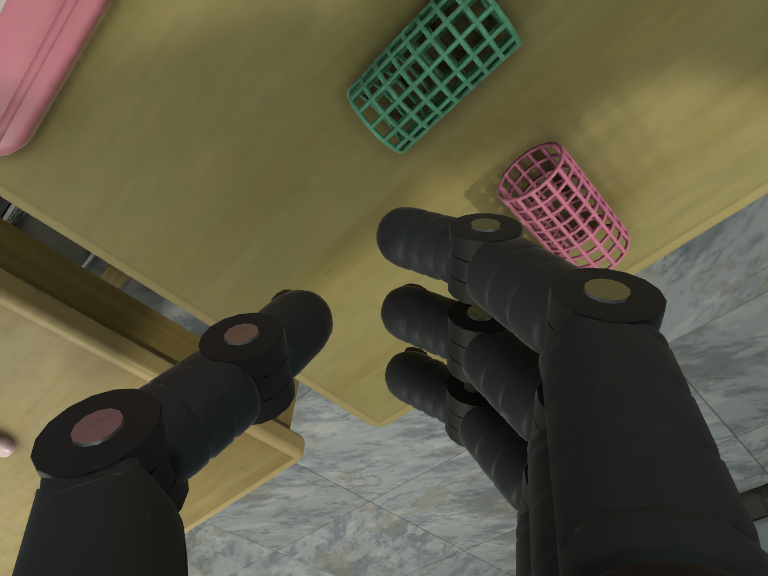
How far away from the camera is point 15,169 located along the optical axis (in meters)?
0.232

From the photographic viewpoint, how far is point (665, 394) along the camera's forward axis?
5.7 centimetres

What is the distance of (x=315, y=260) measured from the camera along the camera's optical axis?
0.874ft

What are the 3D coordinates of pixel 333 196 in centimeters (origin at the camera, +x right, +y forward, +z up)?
(-2.6, 24.3, 4.7)

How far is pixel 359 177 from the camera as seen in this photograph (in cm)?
23.7

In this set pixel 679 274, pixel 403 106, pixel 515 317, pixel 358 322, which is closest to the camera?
pixel 515 317

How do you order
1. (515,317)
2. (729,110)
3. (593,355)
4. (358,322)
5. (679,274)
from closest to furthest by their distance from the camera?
(593,355) → (515,317) → (729,110) → (358,322) → (679,274)

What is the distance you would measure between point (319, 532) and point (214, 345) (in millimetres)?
2201

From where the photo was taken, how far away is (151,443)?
0.084m

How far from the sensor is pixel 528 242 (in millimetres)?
96

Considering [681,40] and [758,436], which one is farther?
[758,436]

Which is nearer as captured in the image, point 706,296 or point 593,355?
point 593,355

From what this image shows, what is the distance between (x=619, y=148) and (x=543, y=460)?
19.6 centimetres

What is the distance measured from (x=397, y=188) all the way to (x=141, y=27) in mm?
129

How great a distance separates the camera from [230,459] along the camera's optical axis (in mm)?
413

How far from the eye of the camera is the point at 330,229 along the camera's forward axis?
0.834 ft

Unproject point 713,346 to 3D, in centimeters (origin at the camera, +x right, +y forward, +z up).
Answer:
(95.9, 138.4, -17.0)

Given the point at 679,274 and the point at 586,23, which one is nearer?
the point at 586,23

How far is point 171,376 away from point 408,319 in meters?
0.057

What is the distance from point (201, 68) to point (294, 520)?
2080mm

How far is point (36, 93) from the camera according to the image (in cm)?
20.1

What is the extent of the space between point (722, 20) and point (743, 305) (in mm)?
1387

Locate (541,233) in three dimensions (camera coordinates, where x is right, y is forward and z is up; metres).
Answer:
(0.081, 0.244, 0.028)
